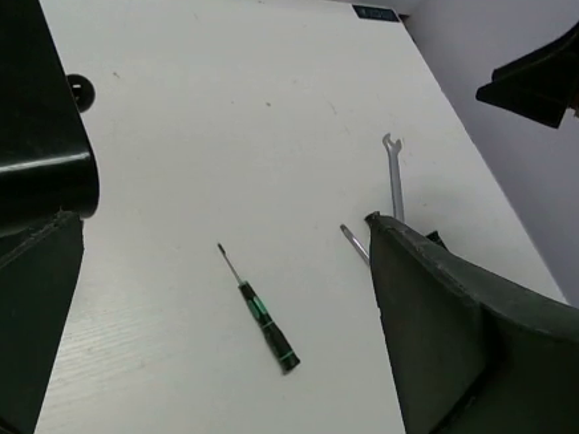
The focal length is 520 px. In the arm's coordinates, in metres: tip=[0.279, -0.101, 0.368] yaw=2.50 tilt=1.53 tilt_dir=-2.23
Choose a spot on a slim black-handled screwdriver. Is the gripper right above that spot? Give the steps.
Slim black-handled screwdriver: pixel (274, 336)
Going straight down, the gripper lands at: (40, 429)
Gap right in the picture ≈ 0.203 m
Gap up in the picture ≈ 0.101 m
Picture right, in the arm's axes = (cos(yaw), sin(yaw)) = (cos(2.50), sin(2.50)) = (-0.801, 0.598)
Picture up, in the arm's axes = (-sin(yaw), cos(yaw)) = (-0.598, -0.801)
Move = gap right × picture right + gap up × picture up = 0.203 × (-0.801, 0.598) + 0.101 × (-0.598, -0.801) = (-0.223, 0.040) m
Target = tip + move = (0.279, -0.101) + (-0.223, 0.040) = (0.056, -0.061) m
Length of the move = √((-0.223)² + 0.040²) = 0.227 m
Lined up (within 0.02 m)? 0.227 ≥ 0.02, so no
